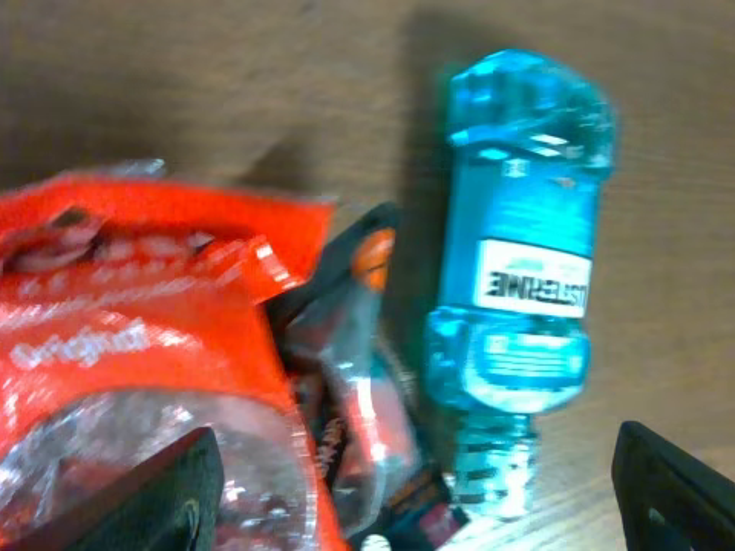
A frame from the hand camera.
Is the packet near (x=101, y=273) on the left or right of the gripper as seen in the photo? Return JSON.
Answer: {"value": "left"}
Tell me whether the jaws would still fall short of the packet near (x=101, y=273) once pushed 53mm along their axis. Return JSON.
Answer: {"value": false}
